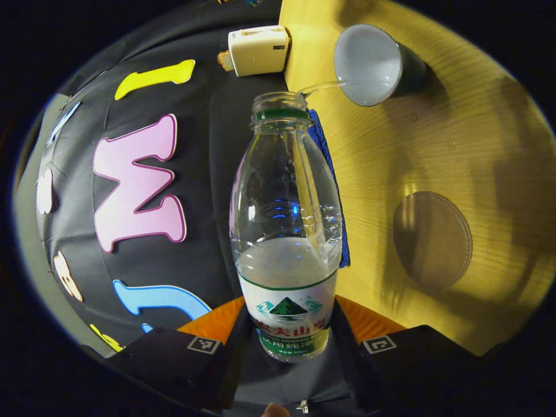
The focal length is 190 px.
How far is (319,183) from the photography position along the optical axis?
0.091 meters

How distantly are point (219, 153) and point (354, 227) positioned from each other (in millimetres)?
347

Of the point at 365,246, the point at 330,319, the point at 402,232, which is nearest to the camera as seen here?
the point at 330,319

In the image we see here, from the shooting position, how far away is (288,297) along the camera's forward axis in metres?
0.087

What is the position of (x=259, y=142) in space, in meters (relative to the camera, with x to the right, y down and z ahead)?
(-0.010, -0.038, 0.090)

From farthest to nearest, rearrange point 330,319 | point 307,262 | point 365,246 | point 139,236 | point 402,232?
point 139,236 → point 365,246 → point 402,232 → point 330,319 → point 307,262

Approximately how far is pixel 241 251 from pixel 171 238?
1.213 feet

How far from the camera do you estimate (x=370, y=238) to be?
248 millimetres

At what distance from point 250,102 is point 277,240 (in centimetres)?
49.1

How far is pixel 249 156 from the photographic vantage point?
9.1 cm

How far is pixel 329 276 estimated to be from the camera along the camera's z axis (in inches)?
3.66

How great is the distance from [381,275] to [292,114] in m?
0.266

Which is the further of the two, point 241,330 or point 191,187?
point 191,187

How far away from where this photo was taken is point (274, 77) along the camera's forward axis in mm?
449

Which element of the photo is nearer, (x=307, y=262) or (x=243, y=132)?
(x=307, y=262)

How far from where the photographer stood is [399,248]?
18.0 centimetres

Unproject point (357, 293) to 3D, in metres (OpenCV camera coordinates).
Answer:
(0.164, 0.202, 0.323)

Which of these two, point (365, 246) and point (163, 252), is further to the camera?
point (163, 252)

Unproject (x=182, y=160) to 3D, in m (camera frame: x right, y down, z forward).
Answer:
(-0.230, -0.130, 0.391)

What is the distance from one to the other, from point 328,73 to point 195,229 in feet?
1.463

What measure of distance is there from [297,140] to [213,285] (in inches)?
17.07

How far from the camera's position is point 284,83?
45.8cm

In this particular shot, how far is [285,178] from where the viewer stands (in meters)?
0.086
